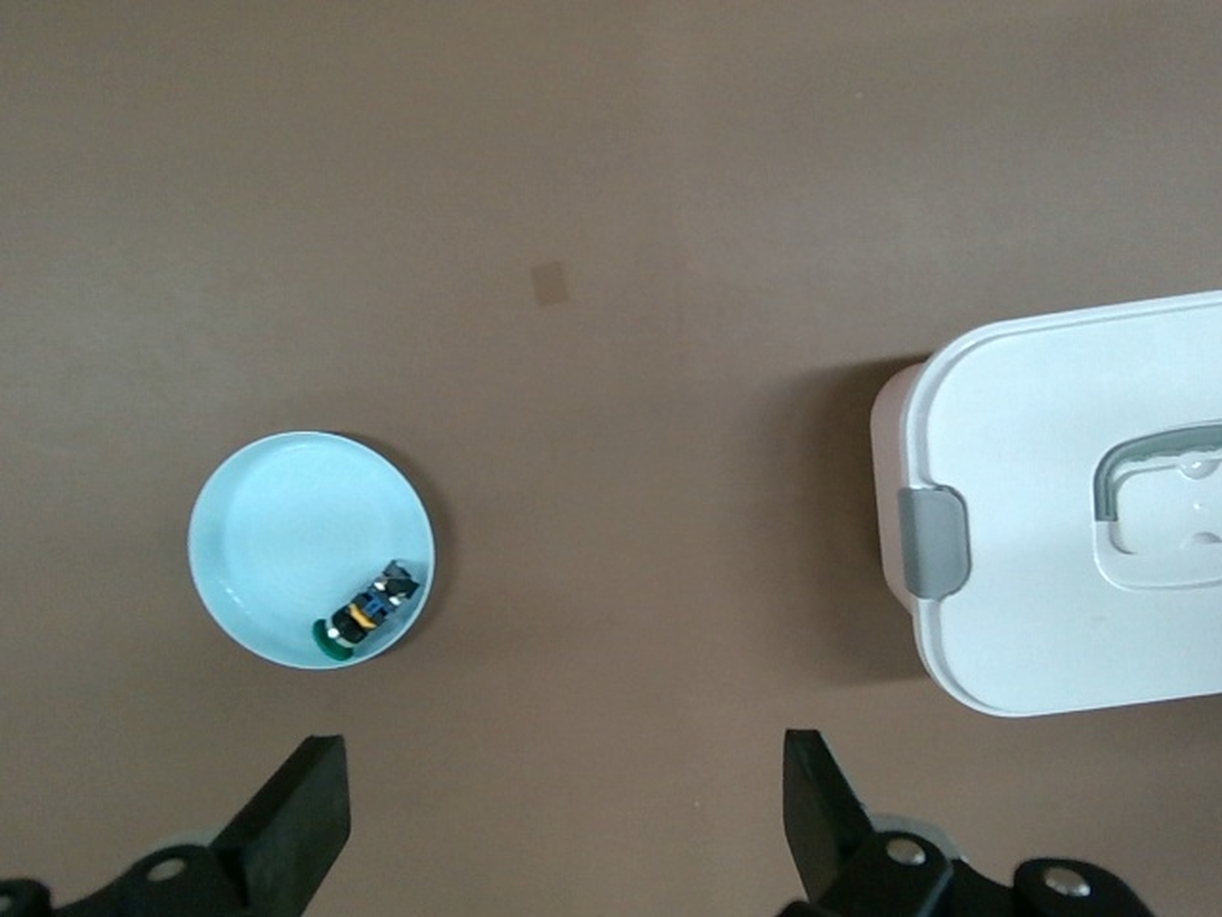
narrower than 28cm, the blue plate?
A) No B) Yes

B) Yes

